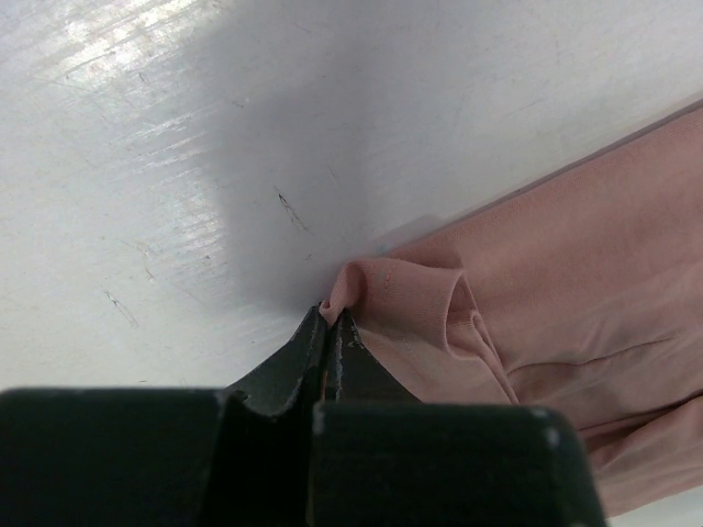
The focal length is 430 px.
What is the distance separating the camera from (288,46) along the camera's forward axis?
10.3 cm

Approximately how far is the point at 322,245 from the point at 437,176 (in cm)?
4.1

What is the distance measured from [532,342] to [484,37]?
113 millimetres

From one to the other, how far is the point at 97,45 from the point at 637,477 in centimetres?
31.2

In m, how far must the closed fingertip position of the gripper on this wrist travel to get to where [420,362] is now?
0.038

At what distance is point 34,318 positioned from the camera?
0.135 meters

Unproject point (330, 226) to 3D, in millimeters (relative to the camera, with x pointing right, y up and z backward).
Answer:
(-6, 12, -133)

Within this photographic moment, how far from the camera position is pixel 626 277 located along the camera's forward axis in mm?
159

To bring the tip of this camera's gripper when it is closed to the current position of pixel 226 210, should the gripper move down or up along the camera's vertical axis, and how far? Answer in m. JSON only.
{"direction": "up", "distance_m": 0.034}

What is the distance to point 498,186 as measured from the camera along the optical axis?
0.439ft

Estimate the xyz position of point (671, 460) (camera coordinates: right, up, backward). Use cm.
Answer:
(17.7, -10.7, -23.3)

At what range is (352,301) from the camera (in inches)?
5.79

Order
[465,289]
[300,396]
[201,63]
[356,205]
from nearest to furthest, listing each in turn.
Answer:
[300,396] < [201,63] < [356,205] < [465,289]

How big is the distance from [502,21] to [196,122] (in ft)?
0.269

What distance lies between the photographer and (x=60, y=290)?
131mm

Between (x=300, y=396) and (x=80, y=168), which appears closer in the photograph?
(x=300, y=396)

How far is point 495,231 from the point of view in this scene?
143mm

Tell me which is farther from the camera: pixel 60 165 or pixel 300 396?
pixel 60 165

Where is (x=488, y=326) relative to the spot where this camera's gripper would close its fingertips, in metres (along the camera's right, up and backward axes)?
(0.058, -0.005, -0.013)

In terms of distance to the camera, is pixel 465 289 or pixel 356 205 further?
pixel 465 289

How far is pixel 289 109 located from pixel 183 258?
5.6cm

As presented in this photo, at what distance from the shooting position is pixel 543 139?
128 millimetres

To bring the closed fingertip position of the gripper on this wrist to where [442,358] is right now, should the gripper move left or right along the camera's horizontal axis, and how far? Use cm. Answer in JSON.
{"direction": "right", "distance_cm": 3.9}

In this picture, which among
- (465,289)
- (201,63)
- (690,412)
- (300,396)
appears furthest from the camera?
(690,412)

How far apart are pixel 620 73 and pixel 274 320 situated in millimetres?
130

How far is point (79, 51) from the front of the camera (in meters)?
0.097

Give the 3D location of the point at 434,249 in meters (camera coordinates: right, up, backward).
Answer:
(0.028, 0.005, -0.143)
